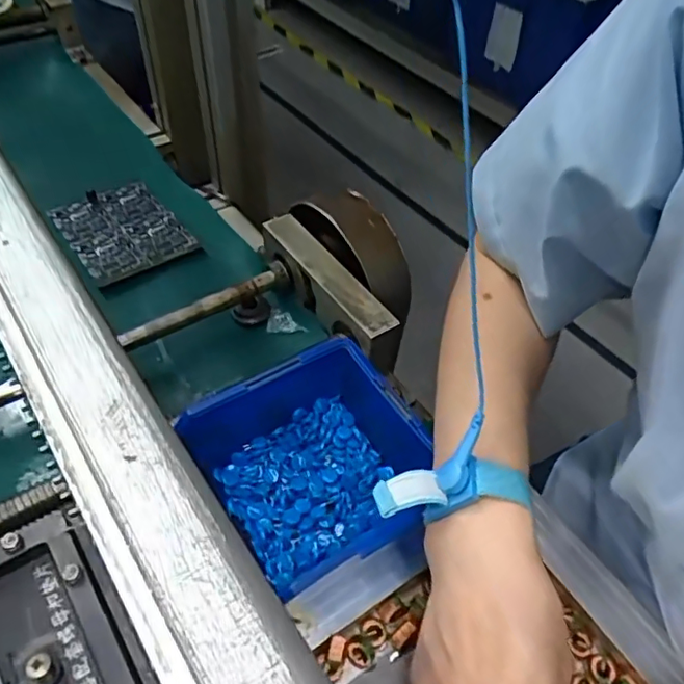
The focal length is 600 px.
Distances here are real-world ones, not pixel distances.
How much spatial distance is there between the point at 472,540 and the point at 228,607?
112 mm

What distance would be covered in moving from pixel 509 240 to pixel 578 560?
0.20 metres

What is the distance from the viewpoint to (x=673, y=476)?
0.23m

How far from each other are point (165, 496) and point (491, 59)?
1.81 meters

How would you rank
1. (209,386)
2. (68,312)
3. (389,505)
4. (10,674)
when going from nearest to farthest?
(10,674)
(389,505)
(68,312)
(209,386)

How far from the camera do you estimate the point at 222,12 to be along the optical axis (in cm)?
51.7

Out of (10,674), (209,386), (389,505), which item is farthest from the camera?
(209,386)

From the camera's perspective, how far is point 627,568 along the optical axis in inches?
15.32

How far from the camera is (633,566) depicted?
377 millimetres

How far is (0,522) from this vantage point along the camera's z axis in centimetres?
32.1

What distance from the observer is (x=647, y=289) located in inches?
10.68

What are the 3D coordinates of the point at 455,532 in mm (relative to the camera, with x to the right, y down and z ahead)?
(53, 88, 277)

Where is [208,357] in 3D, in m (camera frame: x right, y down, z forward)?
(-0.099, 0.011, 0.445)

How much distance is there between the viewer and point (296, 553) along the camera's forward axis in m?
0.34

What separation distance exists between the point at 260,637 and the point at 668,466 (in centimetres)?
16.8

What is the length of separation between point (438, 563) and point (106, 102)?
1.766 ft

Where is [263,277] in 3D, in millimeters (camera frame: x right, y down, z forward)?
(-60, -49, 454)

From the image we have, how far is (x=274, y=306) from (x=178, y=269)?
0.09 meters

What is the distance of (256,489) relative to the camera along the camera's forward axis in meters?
0.37

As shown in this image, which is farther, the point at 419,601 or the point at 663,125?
the point at 419,601

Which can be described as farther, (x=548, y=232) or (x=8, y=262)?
(x=8, y=262)

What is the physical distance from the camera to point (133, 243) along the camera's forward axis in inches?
19.84

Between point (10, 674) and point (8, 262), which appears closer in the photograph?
point (10, 674)
